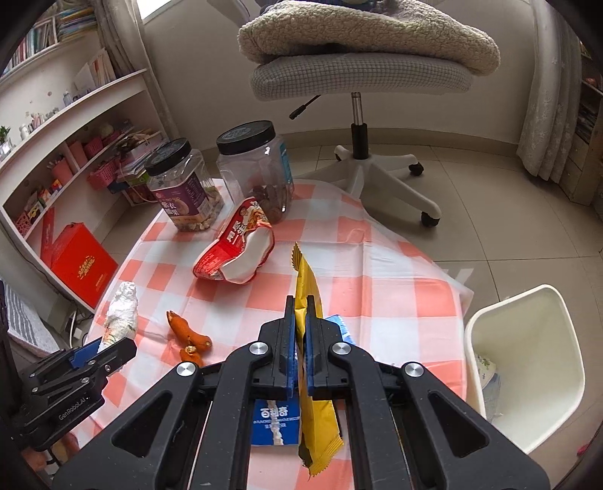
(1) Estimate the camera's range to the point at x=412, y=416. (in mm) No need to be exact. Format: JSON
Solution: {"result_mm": 49}
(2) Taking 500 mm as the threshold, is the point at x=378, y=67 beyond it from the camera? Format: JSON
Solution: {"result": false}
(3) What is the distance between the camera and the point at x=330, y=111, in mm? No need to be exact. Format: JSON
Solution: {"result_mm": 1022}
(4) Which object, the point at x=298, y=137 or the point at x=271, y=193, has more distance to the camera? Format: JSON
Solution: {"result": "point at x=298, y=137"}
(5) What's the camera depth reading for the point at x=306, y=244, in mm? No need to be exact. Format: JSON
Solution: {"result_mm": 349}
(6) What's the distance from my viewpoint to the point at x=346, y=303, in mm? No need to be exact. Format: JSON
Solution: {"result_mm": 277}
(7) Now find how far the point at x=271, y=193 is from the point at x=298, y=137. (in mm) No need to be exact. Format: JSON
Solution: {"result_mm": 937}
